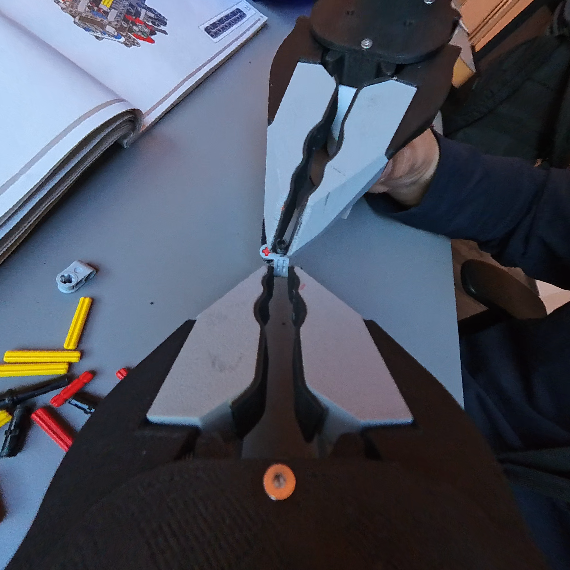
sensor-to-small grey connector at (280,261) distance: 5.4 inches
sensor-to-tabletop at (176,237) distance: 6.3 inches
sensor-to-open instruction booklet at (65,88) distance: 5.1 inches
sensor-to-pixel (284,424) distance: 5.9 inches
